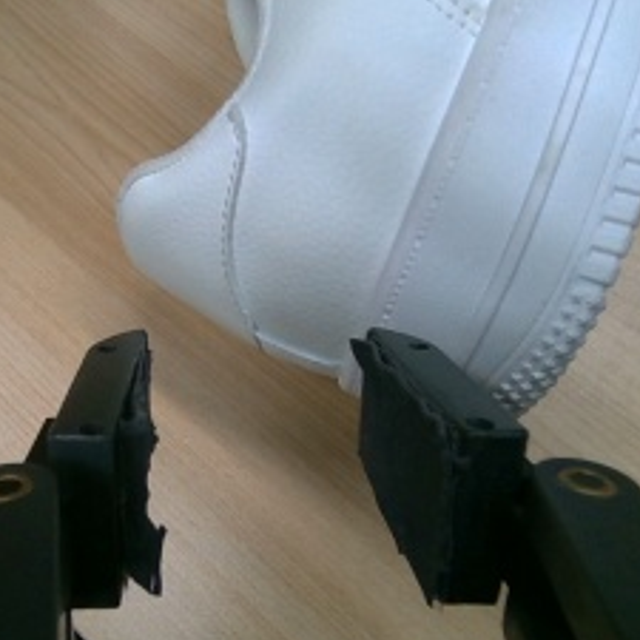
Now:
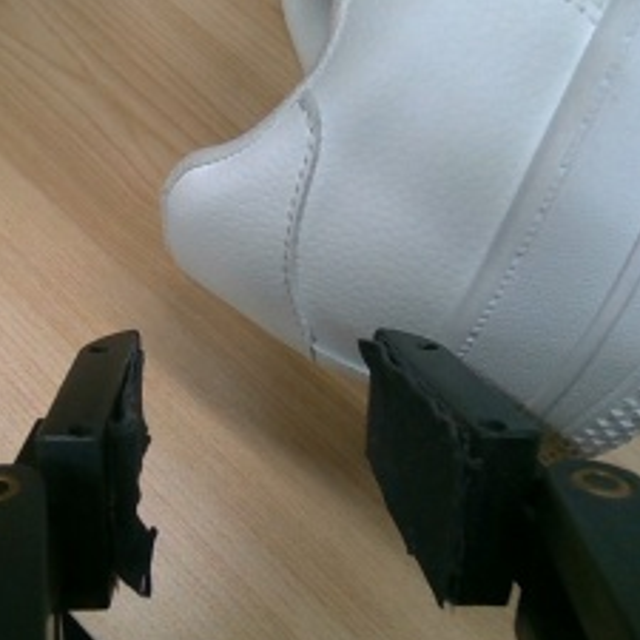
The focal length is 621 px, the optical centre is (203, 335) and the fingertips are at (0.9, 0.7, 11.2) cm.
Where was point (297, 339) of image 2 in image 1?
[242, 329]
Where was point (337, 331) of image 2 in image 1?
[274, 318]
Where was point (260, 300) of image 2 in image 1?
[207, 294]
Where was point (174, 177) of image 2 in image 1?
[126, 187]
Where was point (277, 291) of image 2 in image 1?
[220, 284]
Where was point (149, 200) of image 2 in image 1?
[117, 215]
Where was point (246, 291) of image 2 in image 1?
[194, 287]
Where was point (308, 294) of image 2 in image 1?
[246, 285]
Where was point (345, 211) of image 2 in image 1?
[271, 207]
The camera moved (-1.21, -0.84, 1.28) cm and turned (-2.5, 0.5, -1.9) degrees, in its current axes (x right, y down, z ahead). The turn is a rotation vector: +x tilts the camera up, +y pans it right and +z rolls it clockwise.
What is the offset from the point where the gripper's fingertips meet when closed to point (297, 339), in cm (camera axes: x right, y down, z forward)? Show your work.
Match in image 1: (242, 329)
Lens distortion: small
Corrected for the turn = (242, 329) rotated by (2.5, -0.5, 1.9) degrees = (237, 303)
Shift in x = 237 - 297 = -60 px
Pixels from centre = 237 - 203 = 34 px
Depth = (focal length * move right - pixels from centre * move ahead) / shift = (621 * (-1.21) - 34 * 1.28) / (-60) = (-751.41 - 43.52) / (-60) = -794.93 / (-60) = 13.2 cm
Right of the camera = (x - centre x) * depth / focal length = (297 - 203) * 13.2 / 621 = 2.0 cm
Down from the camera = (y - centre y) * depth / focal length = (339 - 335) * 13.2 / 621 = 0.1 cm
Offset = (right, down, depth) - fingertips = (2.0, 0.1, 13.2) - (0.9, 0.7, 11.2) = (1.1, -0.6, 2.0) cm
If I closed now, would that point be between the fingertips? no
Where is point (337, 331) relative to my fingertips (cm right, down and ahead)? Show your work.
Match in image 1: (274, 318)
Lens distortion: small
Corrected for the turn = (274, 318) rotated by (2.5, -0.5, 1.9) degrees = (270, 293)
Shift in x = 270 - 337 = -67 px
Pixels from centre = 270 - 203 = 67 px
Depth = (focal length * move right - pixels from centre * move ahead) / shift = (621 * (-1.21) - 67 * 1.28) / (-67) = (-751.41 - 85.76) / (-67) = -837.17 / (-67) = 12.5 cm
Right of the camera = (x - centre x) * depth / focal length = (337 - 203) * 12.5 / 621 = 2.7 cm
Down from the camera = (y - centre y) * depth / focal length = (331 - 335) * 12.5 / 621 = -0.1 cm
Offset = (right, down, depth) - fingertips = (2.7, -0.1, 12.5) - (0.9, 0.7, 11.2) = (1.8, -0.8, 1.3) cm
If I closed now, would that point be between the fingertips? maybe
